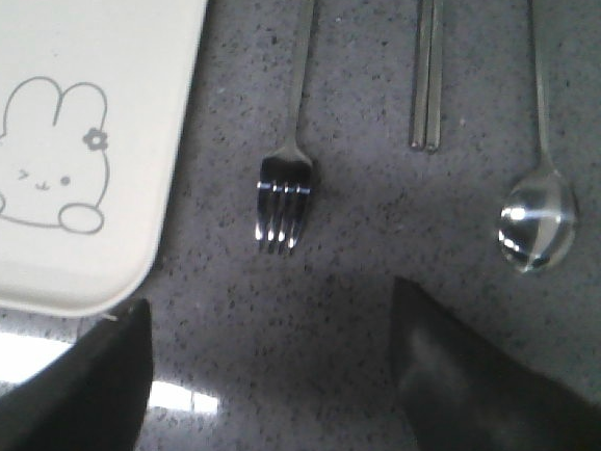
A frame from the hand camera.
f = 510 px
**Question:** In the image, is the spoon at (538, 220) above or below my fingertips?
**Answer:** In the image, the spoon at (538, 220) is above the fingertips.

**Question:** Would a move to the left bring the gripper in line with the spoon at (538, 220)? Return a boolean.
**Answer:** false

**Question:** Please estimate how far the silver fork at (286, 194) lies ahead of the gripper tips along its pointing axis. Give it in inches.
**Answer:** About 4.9in, forward only.

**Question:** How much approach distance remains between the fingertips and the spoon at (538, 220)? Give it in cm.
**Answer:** I'd say 12.7cm.

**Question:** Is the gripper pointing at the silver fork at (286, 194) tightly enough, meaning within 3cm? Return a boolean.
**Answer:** true

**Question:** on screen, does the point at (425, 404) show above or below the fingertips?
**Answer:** In the picture, the point at (425, 404) is below the fingertips.

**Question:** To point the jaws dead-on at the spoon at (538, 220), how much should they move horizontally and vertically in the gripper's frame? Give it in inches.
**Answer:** Shift 4.9in to the right and 1.1in down.

